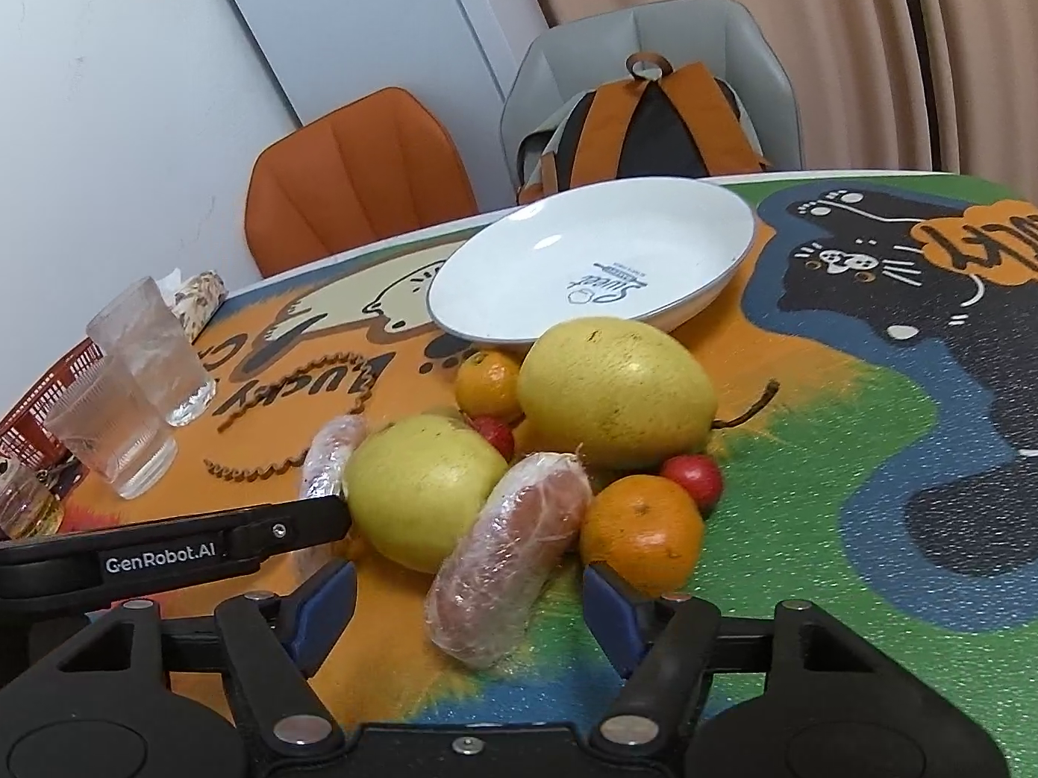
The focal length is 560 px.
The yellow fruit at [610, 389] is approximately 8.1 centimetres in width.
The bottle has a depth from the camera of 39.3 centimetres.
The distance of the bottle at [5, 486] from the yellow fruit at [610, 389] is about 53.3 centimetres.
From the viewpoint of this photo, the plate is 34.9 centimetres away.
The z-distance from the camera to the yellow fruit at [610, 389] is 19.9 centimetres.
